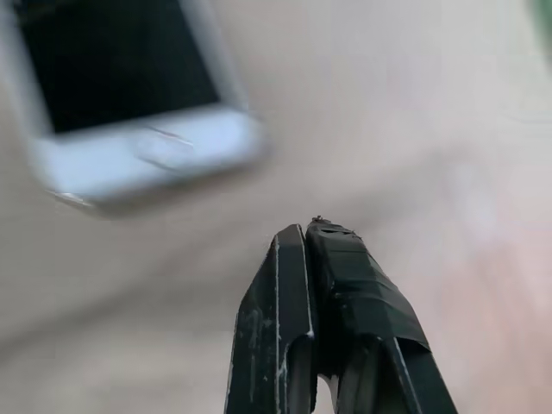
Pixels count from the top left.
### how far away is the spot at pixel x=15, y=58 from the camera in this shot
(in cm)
About 9.3 centimeters

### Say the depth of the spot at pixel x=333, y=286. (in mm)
About 63 millimeters

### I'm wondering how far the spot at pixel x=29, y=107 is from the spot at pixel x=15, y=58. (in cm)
About 1.5 centimeters

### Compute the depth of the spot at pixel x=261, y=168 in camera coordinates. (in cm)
About 11.4 centimeters

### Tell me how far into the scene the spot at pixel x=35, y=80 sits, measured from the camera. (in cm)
About 9.3 centimeters

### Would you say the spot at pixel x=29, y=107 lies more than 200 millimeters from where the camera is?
Nope

